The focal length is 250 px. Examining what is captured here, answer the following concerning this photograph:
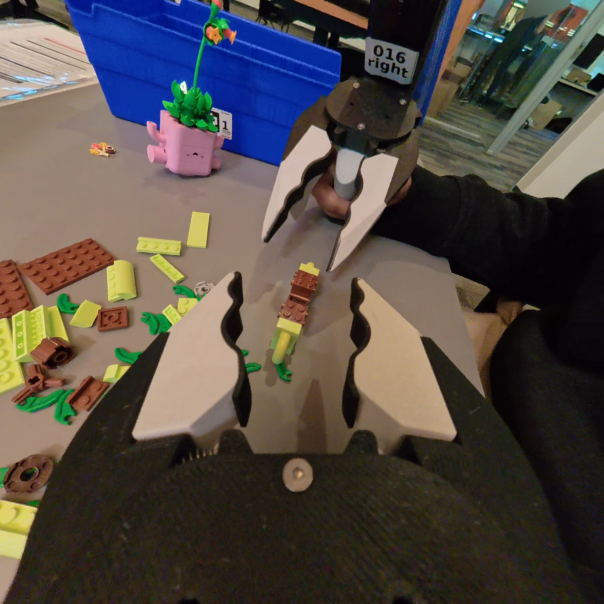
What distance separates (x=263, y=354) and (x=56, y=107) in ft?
1.32

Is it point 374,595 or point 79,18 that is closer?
point 374,595

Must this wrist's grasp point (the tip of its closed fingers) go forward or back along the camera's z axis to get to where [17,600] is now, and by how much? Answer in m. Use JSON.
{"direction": "back", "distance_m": 0.113}

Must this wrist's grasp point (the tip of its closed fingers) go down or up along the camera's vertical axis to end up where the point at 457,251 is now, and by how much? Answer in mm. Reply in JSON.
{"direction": "up", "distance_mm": 43}

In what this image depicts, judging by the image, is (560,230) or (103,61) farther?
(103,61)

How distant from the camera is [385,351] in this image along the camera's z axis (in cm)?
8.4

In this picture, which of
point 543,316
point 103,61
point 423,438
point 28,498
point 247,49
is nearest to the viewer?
point 423,438

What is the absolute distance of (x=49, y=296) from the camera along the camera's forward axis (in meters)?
0.17

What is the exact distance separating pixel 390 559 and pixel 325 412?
0.13m

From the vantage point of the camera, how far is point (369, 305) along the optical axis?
107 millimetres

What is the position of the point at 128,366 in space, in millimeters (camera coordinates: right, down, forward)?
(-108, 40, 157)

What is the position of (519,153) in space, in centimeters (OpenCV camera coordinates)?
(287.8, -196.1, 335.8)

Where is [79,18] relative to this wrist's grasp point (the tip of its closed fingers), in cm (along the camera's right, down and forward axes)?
(-22.0, -26.5, 9.8)

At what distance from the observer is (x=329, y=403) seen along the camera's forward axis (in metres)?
0.17

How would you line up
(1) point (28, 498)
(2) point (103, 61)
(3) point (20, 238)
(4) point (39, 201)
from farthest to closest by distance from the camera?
(2) point (103, 61) → (4) point (39, 201) → (3) point (20, 238) → (1) point (28, 498)

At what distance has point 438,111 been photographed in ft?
11.67

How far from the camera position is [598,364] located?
18.5 cm

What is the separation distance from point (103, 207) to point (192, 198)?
0.255 feet

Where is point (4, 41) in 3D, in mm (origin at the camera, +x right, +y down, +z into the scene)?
(-437, -384, 373)

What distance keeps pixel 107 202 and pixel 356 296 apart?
251 mm

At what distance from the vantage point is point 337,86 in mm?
205

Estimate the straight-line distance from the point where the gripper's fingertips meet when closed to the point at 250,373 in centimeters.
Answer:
7.6

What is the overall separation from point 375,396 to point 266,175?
0.33m

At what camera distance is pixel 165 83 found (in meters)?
0.28

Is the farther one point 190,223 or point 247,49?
point 247,49

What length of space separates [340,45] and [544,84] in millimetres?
2328

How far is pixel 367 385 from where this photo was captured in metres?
0.07
